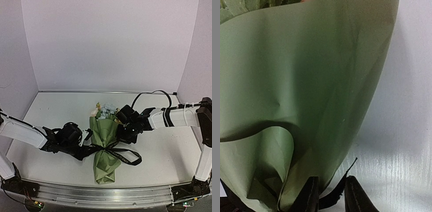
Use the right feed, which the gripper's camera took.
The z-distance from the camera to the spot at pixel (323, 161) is 0.133 metres.
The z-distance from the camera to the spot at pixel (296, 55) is 0.116 metres.
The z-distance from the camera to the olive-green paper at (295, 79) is 0.121 metres.
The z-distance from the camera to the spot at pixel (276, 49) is 0.109 metres.
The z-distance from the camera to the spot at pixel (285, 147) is 0.132 metres.
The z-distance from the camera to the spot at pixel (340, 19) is 0.111 metres.
